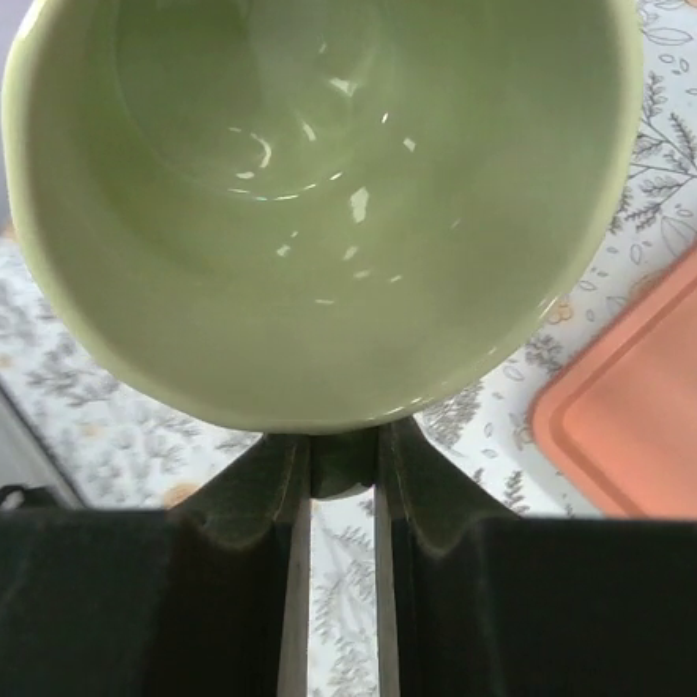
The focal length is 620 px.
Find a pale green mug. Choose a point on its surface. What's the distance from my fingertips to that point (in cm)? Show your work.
Where the fingertips would meet: at (348, 405), depth ≈ 14.9 cm
Pale green mug: at (316, 172), depth ≈ 15.3 cm
Ahead = object depth − fingertip depth = 15.3 − 14.9 = 0.4 cm
Right of the fingertips ≈ -0.8 cm
Down from the fingertips ≈ -5.7 cm
Straight-line distance = √(ahead² + right² + down²) = √(0.4² + (-0.8)² + (-5.7)²) = 5.8 cm
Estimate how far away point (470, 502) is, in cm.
8.2
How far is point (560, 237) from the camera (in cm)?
10.5
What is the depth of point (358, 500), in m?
0.348
